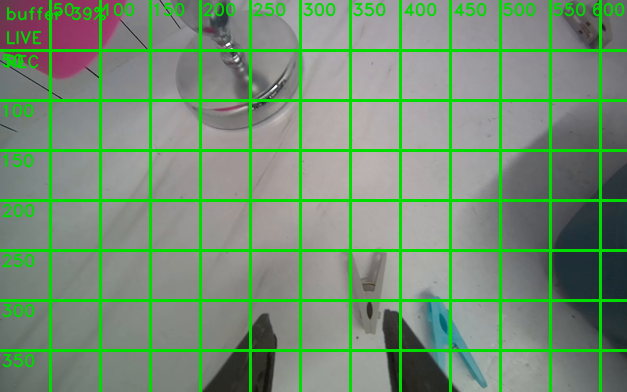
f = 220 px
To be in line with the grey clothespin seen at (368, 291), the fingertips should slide 3.6cm right.
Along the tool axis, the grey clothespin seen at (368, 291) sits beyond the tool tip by 5.8cm.
